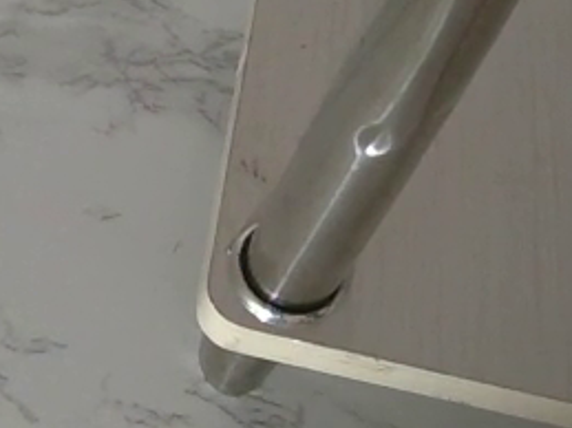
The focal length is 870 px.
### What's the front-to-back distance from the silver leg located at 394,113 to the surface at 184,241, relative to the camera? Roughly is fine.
14 cm behind.

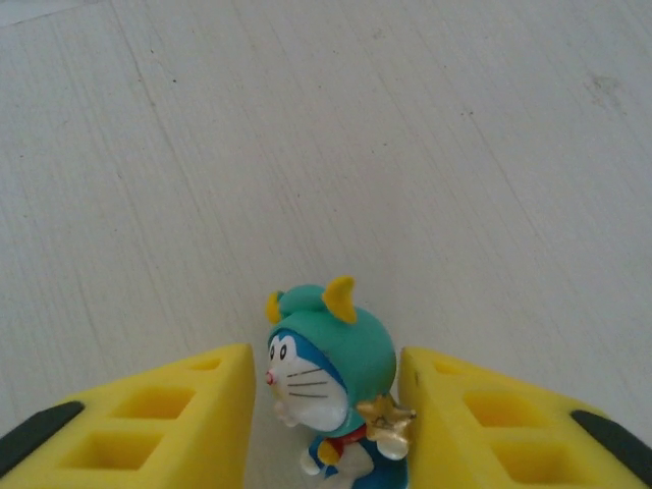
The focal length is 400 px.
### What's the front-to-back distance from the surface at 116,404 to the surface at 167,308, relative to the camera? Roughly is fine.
4 cm behind.

